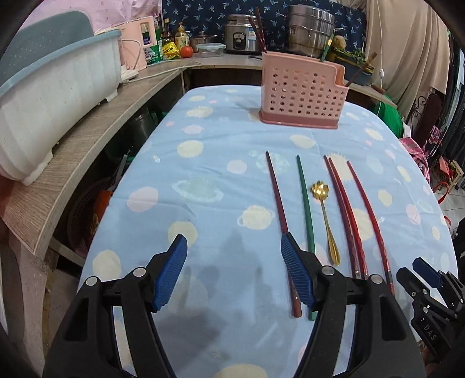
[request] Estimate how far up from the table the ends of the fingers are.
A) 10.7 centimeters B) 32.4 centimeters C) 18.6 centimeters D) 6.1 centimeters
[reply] D
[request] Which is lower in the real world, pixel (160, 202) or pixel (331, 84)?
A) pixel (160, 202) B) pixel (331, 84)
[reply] A
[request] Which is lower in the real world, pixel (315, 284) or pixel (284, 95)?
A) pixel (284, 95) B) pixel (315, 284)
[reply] A
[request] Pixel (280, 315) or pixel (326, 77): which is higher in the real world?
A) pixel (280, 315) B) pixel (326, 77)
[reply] B
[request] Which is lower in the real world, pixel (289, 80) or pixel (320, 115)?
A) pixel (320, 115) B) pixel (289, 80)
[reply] A
